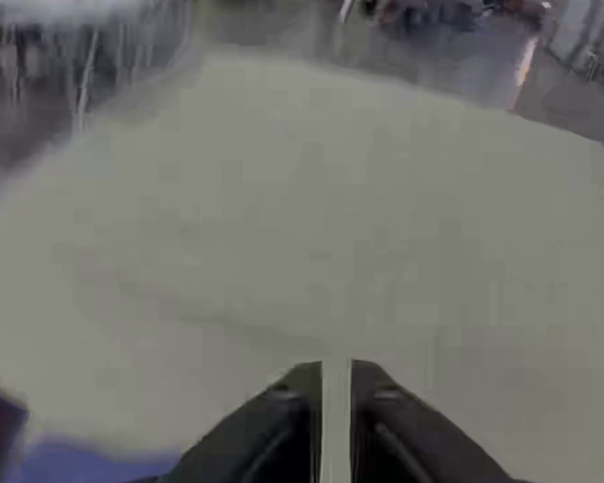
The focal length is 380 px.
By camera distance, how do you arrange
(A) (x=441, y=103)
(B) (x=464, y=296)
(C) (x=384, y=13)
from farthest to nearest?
(C) (x=384, y=13) → (A) (x=441, y=103) → (B) (x=464, y=296)

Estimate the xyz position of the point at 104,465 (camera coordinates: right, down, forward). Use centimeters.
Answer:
(-22.7, 26.1, 36.0)

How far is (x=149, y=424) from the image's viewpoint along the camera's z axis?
406 millimetres

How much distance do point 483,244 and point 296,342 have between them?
1.315ft

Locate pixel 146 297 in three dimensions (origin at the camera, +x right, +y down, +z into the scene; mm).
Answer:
(-229, 86, 538)

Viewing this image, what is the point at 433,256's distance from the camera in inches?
25.09

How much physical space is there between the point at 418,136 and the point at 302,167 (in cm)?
38.2

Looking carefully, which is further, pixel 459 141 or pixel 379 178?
pixel 459 141

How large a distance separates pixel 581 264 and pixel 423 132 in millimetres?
559

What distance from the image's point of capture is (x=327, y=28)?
157.48 inches

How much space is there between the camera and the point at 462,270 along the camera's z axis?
2.012 ft

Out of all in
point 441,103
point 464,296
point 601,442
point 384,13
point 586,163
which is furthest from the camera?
point 384,13

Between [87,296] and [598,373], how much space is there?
78.2 cm

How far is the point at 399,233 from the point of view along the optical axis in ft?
2.222

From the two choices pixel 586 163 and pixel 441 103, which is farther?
pixel 441 103

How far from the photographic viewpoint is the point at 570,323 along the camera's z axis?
0.526 meters

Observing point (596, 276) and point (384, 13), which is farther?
point (384, 13)

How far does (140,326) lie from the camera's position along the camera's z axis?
1.651ft

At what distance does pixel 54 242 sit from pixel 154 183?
0.233 meters

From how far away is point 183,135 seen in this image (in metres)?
0.880

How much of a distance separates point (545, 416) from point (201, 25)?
460.7 cm

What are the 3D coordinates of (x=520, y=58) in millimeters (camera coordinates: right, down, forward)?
(3084, -2544, 4390)

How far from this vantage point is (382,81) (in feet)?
4.293
